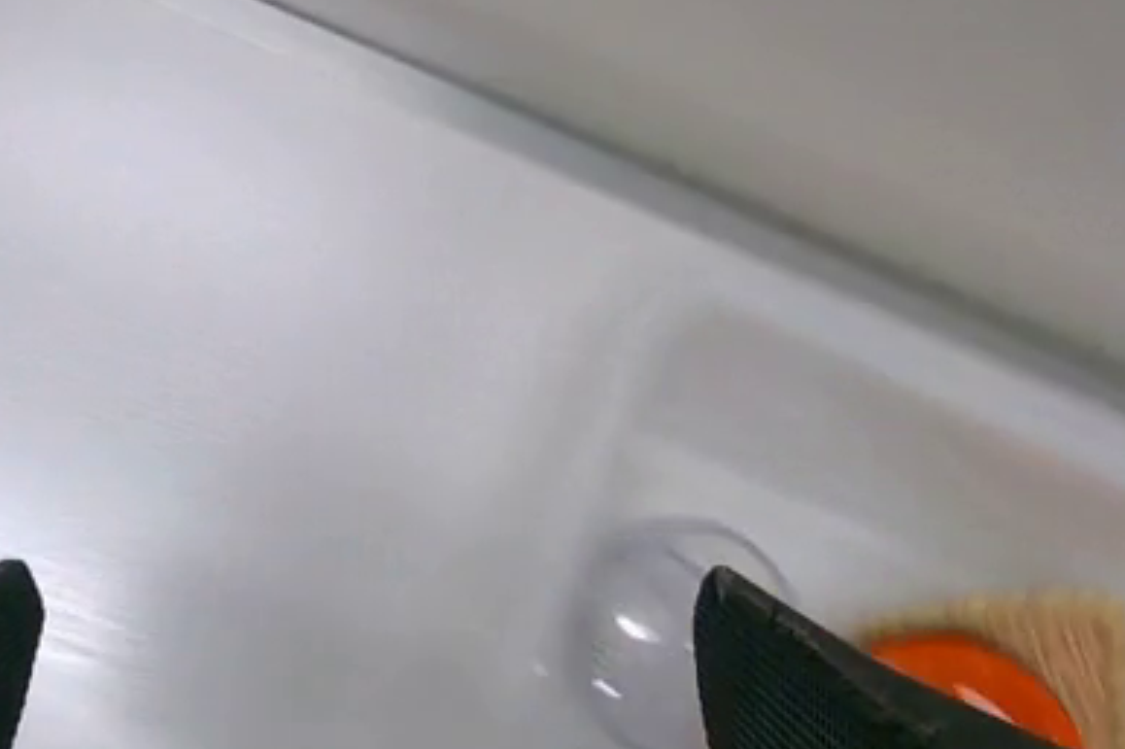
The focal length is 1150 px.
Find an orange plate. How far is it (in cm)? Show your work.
Location: (951, 663)
Endpoints: (897, 637), (1071, 719)
Size in the image = sqrt((1071 - 897)^2 + (719 - 637)^2) = 192 px
Real size ≈ 8.1 cm
Distance = focal length * real size / size in the image = 1150 * 8.1 / 192 = 48.5 cm
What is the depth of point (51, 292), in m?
0.46
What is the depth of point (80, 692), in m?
0.44
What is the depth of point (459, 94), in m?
0.50
